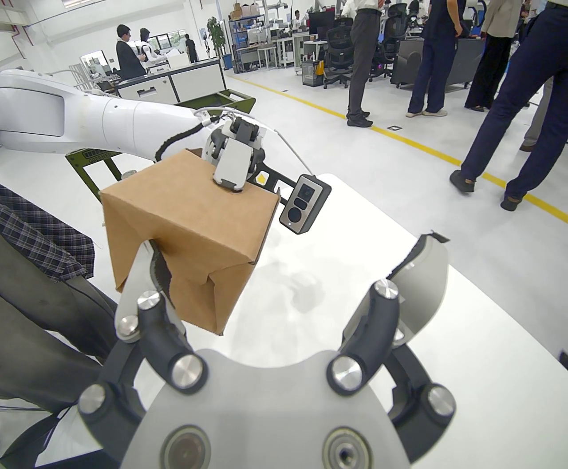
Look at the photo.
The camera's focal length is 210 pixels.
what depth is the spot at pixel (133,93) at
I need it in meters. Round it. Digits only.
1.21
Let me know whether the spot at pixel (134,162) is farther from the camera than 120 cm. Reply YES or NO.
YES
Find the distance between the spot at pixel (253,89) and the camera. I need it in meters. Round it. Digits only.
3.66
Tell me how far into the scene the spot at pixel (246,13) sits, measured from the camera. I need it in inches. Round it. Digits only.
158
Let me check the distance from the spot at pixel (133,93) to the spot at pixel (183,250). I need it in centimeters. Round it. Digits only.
156
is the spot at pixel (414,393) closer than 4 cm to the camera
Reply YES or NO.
NO
